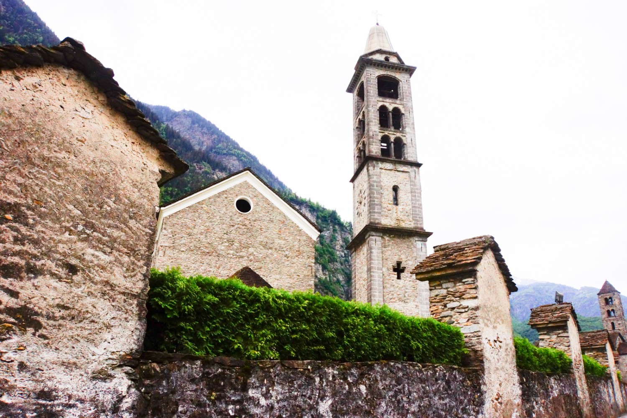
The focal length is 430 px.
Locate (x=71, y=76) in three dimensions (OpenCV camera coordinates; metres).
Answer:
(-2.26, -1.24, 4.00)

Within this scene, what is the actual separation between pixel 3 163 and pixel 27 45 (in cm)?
115

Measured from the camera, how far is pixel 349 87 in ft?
87.6

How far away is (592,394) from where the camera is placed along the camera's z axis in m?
12.5

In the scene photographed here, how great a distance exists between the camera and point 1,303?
3.05 meters

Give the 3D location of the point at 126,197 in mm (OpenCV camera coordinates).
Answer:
(-1816, -116, 4164)

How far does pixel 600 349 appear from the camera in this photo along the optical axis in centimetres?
1728

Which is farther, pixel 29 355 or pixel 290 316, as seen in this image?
pixel 290 316

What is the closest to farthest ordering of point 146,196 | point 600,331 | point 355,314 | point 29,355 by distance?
1. point 29,355
2. point 146,196
3. point 355,314
4. point 600,331

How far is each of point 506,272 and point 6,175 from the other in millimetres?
8567

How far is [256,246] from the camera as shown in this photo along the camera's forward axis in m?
13.6

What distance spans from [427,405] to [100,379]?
438 centimetres

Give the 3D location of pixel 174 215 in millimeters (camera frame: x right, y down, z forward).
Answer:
(-4178, 183, 12906)

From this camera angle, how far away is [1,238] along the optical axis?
10.3 feet

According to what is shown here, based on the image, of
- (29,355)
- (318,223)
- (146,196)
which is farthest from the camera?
(318,223)

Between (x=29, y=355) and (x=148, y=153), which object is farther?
(x=148, y=153)

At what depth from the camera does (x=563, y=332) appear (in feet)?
37.6

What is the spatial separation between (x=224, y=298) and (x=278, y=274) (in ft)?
29.6

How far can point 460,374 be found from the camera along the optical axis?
21.8 ft

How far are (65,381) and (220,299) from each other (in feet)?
5.29

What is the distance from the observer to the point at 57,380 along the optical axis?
3213mm

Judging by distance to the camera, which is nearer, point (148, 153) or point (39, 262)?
point (39, 262)

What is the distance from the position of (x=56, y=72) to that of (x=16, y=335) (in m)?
2.30
